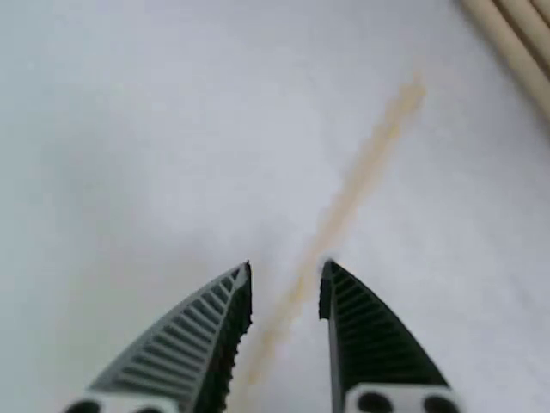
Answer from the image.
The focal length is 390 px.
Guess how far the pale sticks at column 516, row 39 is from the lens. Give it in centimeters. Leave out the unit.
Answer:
12.8
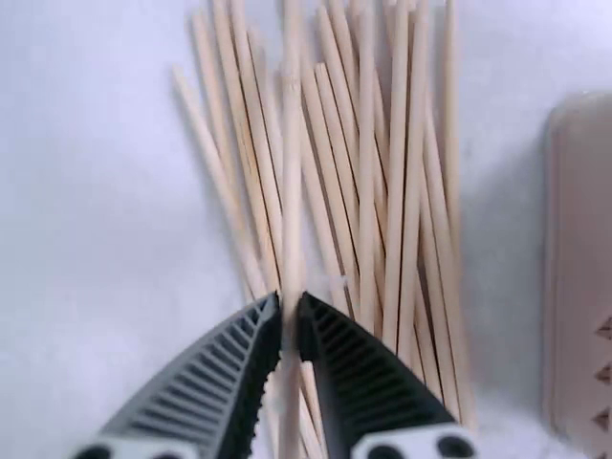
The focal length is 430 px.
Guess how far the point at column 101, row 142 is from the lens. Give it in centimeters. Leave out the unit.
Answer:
18.4
